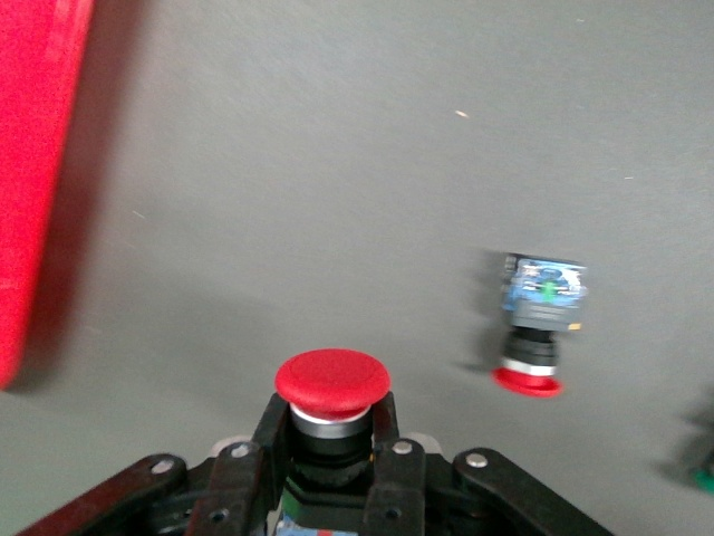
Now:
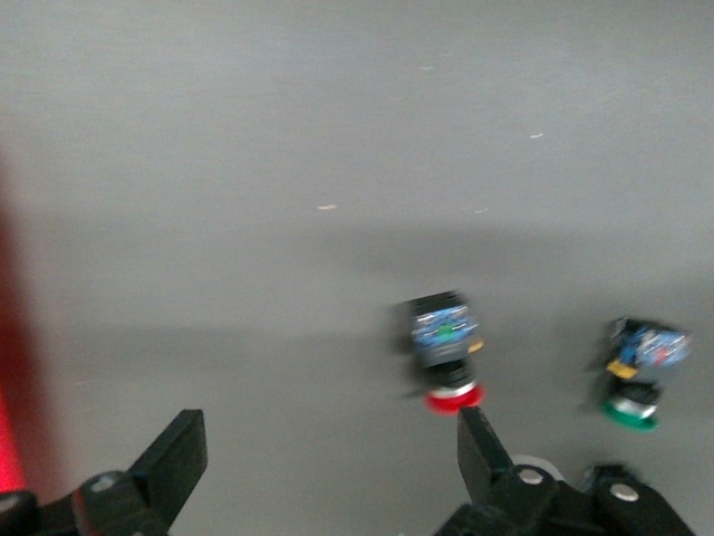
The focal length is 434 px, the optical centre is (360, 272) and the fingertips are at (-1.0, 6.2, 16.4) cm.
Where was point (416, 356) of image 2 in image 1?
[505, 311]
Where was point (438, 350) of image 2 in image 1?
[534, 309]
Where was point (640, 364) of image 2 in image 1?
out of view
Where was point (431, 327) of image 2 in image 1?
[535, 280]
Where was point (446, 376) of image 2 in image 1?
[529, 346]
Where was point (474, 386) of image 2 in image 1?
[552, 374]
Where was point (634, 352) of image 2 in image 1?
out of view
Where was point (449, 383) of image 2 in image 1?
[528, 355]
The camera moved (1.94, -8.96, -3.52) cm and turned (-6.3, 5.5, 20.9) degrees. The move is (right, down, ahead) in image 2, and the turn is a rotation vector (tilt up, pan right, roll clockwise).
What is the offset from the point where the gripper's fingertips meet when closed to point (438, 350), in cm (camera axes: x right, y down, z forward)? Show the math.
Same point in image 1: (534, 309)
Lens distortion: small
With the camera's turn undone = (534, 309) rotated by (6.3, -5.5, -20.9) degrees = (482, 207)
Parallax in y = 207 - 350 = -143 px
Pixels from centre = 207 - 272 = -65 px
Depth = (focal length * move down - pixels from centre * move ahead) / parallax = (434 * (-8.96) - (-65) * (-3.52)) / (-143) = (-3888.64 - 228.8) / (-143) = -4117.44 / (-143) = 28.8 cm
Right of the camera = (x - centre x) * depth / focal length = (438 - 360) * 28.8 / 434 = 5.2 cm
Down from the camera = (y - centre y) * depth / focal length = (350 - 272) * 28.8 / 434 = 5.2 cm
Offset = (right, down, depth) - fingertips = (5.2, 5.2, 28.8) - (-1.0, 6.2, 16.4) = (6.2, -1.0, 12.4) cm
Between the fingers? no
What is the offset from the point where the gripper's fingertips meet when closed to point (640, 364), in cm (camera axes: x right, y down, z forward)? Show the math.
Same point in image 1: out of view, so can't triangulate
Estimated depth: about 30.5 cm
Right of the camera: about 20.0 cm
Down from the camera: about 6.5 cm
Offset = (right, down, depth) - fingertips = (20.0, 6.5, 30.5) - (-1.0, 6.2, 16.4) = (21.0, 0.3, 14.1) cm
Between the fingers? no
